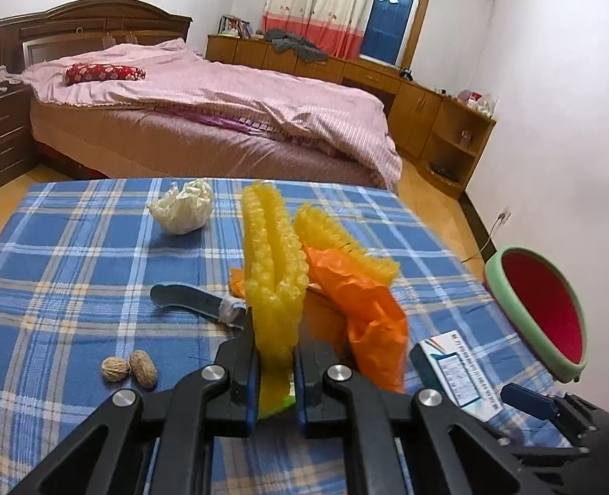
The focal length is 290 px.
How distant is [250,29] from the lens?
2903 mm

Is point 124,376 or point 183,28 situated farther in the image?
point 183,28

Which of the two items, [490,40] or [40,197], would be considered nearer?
[40,197]

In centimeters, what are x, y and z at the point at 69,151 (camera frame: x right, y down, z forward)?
(-111.3, -46.2, 101.6)

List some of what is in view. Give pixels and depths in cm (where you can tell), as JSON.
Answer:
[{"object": "dark knife", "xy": [193, 300], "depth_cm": 20.3}, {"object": "blue plaid table", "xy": [59, 288], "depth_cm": 17.6}, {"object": "crumpled white paper", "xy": [183, 207], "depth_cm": 24.5}, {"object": "orange plastic bag", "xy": [372, 321], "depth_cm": 13.8}, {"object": "yellow foam net", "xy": [272, 269]}]

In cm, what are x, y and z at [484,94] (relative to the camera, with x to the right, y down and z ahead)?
(179.9, -146.5, 218.5)

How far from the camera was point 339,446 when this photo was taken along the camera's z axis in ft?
0.51

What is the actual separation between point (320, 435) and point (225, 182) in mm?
353

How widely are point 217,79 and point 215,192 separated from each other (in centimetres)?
135.0

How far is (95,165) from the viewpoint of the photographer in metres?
1.02

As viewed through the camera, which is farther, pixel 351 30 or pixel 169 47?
pixel 351 30

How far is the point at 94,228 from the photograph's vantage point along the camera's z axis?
0.789ft

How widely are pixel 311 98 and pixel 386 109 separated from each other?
1893 millimetres

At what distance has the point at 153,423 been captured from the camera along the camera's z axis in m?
0.06

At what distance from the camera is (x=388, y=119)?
2.84m

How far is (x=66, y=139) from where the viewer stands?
98.6cm

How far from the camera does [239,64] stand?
286.7 centimetres

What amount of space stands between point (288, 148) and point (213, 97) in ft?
1.20
